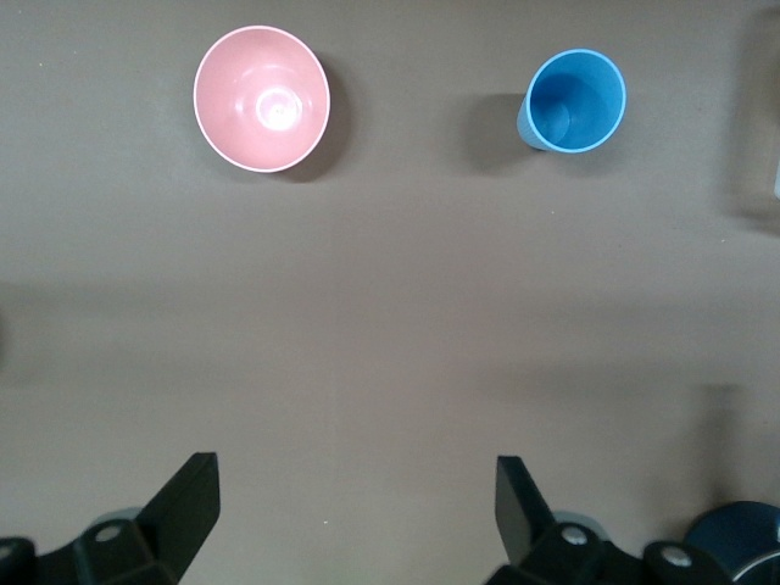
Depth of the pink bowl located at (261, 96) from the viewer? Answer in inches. 19.8 in
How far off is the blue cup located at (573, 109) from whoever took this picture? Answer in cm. 47.8 cm
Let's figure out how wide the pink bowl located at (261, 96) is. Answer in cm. 13.5 cm
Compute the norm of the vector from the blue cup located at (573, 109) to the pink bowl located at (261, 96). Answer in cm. 32.6 cm
